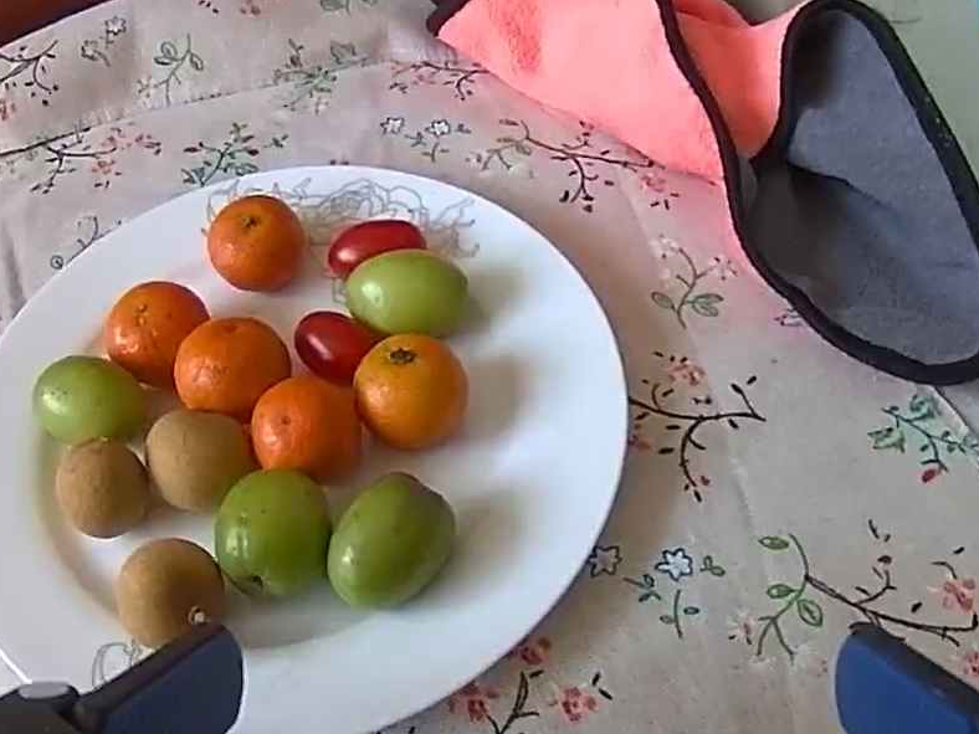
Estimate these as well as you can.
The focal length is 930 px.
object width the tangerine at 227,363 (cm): 3.3
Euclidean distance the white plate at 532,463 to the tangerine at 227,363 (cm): 9.1
